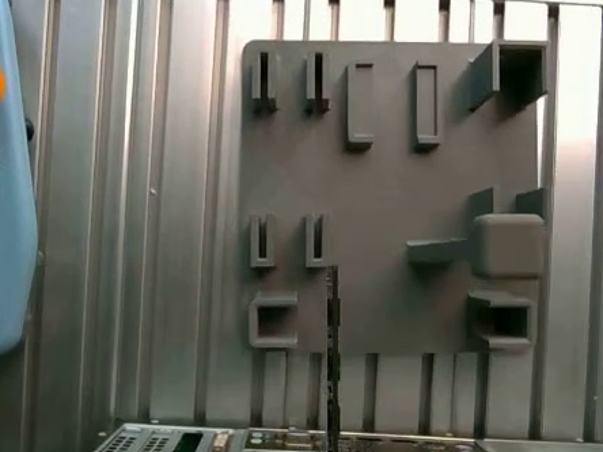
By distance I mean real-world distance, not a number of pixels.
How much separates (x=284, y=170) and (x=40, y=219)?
17.4cm

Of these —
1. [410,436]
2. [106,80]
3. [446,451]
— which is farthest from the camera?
[106,80]

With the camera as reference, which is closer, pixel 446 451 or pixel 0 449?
pixel 446 451

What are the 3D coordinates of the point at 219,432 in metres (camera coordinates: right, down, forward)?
(-0.054, 0.136, 0.345)

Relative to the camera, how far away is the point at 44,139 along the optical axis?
0.379m

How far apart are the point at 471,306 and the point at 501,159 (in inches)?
4.13

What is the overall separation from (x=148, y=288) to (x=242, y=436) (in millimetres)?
120

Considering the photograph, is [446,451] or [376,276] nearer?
[446,451]

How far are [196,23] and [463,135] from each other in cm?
20.4

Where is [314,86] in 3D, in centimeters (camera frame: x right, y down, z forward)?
(0.8, -9.1, 35.8)

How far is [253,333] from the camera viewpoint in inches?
13.04

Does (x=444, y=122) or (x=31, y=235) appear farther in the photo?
(x=444, y=122)

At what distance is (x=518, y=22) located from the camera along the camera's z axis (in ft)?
1.296

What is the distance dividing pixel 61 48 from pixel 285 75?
0.521 feet

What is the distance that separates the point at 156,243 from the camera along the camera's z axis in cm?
37.5

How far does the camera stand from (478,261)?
0.239m

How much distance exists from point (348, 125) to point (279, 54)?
0.071 metres

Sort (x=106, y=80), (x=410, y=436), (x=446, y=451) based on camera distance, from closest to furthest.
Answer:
1. (x=446, y=451)
2. (x=410, y=436)
3. (x=106, y=80)

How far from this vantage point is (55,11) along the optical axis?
1.278ft

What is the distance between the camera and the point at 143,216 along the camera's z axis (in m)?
0.376

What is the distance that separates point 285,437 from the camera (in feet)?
1.117

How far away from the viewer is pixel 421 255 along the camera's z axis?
34.0 centimetres

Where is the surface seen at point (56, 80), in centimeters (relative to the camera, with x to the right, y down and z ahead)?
(-17.2, -10.1, 38.1)
